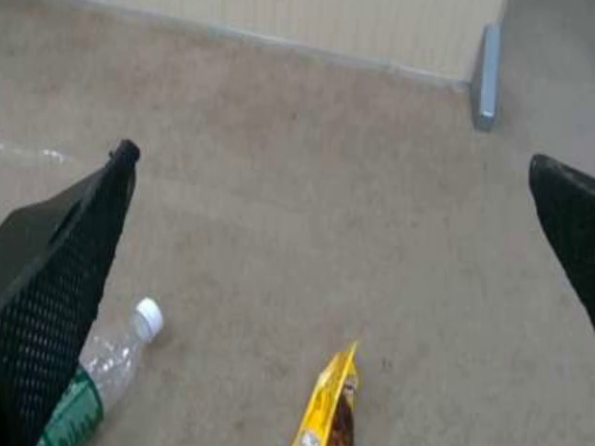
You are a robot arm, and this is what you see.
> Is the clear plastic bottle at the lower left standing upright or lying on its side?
The bottle is lying on its side.
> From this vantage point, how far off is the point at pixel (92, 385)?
43.6 cm
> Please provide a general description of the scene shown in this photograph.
The photograph looks down at a brownish-grey floor between two dark gripper fingers. A clear plastic bottle with a green label is partly hidden at the lower left, and a yellow wrapper lies at the bottom edge. A pale ribbed panel and a grey bar-shaped object are visible at the top.
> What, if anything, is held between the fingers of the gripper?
Nothing is held between the fingers of the gripper.
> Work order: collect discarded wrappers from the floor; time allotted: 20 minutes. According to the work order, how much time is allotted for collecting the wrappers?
The time allotted is 20 minutes.
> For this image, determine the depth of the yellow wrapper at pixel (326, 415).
47.2 cm
